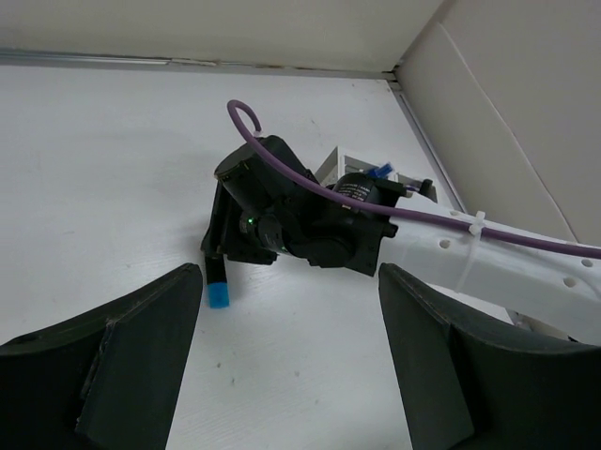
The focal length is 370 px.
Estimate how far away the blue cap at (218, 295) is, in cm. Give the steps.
Physical size ≈ 3.4 cm
Edges: (217, 282), (219, 307)
Apparent size = √((219 - 217)² + (307 - 282)²) = 25 px
Distance from the camera = focal length × physical size / apparent size = 370 × 3.4 / 25 = 50.3 cm
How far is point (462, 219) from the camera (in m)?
0.296
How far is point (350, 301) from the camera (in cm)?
58.7
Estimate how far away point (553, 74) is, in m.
0.650
